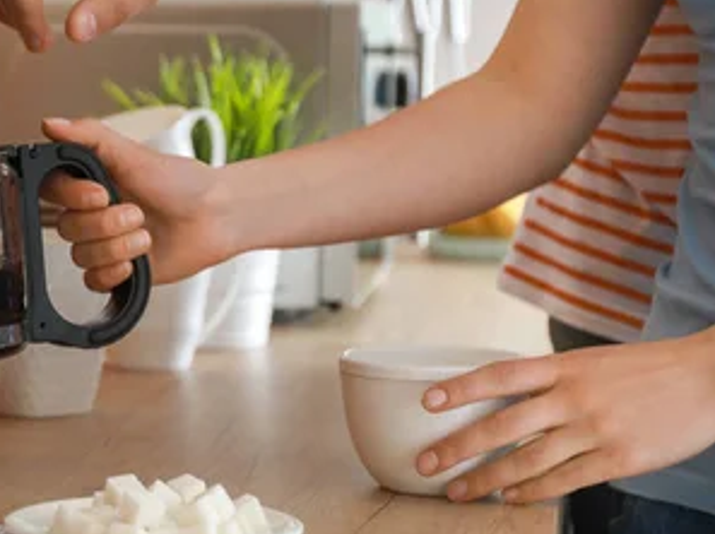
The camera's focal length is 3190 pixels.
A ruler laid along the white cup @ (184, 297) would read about 18 centimetres.
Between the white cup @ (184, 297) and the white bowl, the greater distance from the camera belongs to the white cup.
